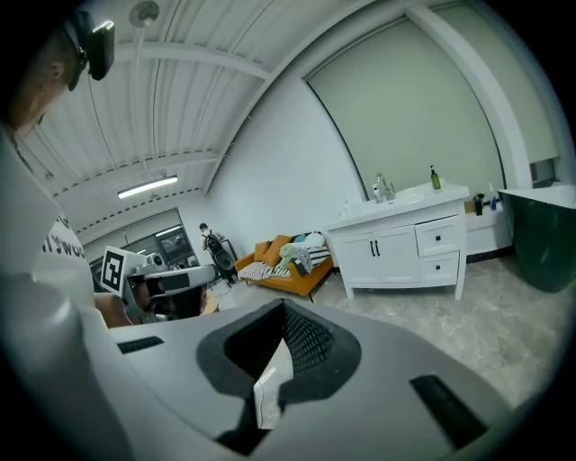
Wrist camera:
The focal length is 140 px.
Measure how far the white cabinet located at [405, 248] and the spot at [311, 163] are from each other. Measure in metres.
~1.23 meters.

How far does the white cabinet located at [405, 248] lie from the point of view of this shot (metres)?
~0.72 meters.

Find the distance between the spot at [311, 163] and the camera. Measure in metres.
~1.42 meters.

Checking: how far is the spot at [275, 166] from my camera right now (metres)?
~1.76 meters.

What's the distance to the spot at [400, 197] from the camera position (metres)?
~0.91 meters.

